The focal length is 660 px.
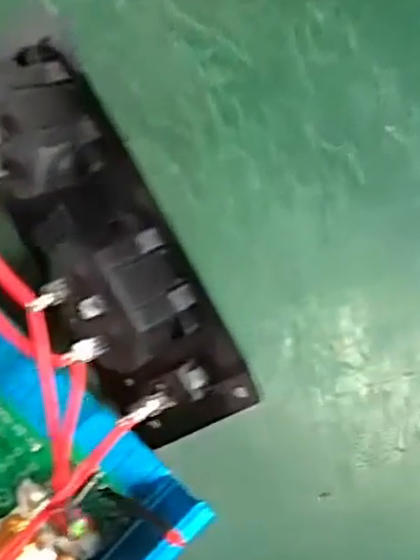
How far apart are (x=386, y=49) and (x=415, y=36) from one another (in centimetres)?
1.2

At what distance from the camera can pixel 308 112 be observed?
0.853 ft

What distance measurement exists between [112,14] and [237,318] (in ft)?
0.39

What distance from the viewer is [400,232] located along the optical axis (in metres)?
0.26

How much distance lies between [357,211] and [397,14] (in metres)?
0.07

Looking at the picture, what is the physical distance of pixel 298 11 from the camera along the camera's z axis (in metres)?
0.26

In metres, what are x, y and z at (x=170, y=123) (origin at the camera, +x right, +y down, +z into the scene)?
(-0.016, -0.055, 0.248)

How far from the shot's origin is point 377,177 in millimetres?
262

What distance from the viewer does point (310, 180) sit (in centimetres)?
25.8

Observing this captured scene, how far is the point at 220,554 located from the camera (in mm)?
230

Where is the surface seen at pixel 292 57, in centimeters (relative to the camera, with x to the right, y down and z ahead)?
(2.7, -7.8, 26.0)

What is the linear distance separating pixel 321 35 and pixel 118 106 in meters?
0.08

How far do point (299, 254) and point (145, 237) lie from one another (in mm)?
75

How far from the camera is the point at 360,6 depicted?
26.7cm

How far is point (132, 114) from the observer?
0.25 m

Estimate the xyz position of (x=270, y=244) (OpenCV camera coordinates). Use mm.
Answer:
(20, -12, 251)

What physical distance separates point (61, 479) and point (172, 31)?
0.538 ft

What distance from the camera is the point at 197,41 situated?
253 millimetres
